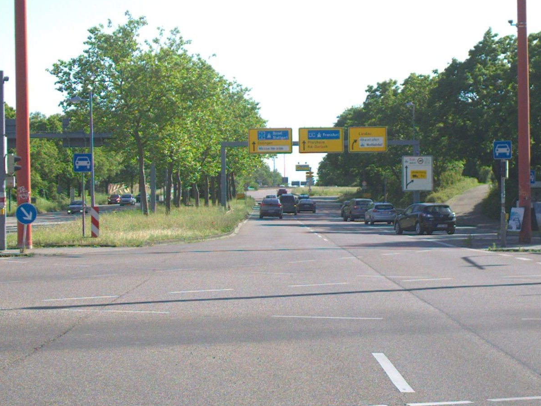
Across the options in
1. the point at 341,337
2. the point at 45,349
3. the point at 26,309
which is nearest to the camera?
the point at 45,349

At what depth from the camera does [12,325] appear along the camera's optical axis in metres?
18.8

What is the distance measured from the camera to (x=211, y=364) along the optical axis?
14483 mm

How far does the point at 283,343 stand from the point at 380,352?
1.39 metres

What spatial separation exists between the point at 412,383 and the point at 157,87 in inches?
2644

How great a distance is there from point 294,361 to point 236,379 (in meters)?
1.68

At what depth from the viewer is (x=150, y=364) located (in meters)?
14.5

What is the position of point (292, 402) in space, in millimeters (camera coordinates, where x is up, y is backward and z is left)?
(-1538, -12050, -171)

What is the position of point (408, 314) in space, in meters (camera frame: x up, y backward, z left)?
(-1.46, -20.62, -1.83)

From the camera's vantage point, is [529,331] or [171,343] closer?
[171,343]

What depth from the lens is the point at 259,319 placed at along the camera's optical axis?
19.9 metres

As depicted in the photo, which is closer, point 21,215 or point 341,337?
point 341,337

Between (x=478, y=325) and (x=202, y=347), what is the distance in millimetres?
4529

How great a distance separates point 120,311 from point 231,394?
349 inches

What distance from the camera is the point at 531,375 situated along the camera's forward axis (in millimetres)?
13869

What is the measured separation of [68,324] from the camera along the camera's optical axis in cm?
1886

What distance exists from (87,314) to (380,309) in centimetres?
419

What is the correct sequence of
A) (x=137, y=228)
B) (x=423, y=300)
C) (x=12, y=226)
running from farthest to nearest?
(x=137, y=228) → (x=12, y=226) → (x=423, y=300)

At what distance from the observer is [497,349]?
638 inches

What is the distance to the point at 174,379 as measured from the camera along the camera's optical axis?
43.7 feet

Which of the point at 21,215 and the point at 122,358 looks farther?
the point at 21,215

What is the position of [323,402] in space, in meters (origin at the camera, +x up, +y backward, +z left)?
(-1.54, -12.04, -0.41)

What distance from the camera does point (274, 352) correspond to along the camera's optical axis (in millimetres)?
15653
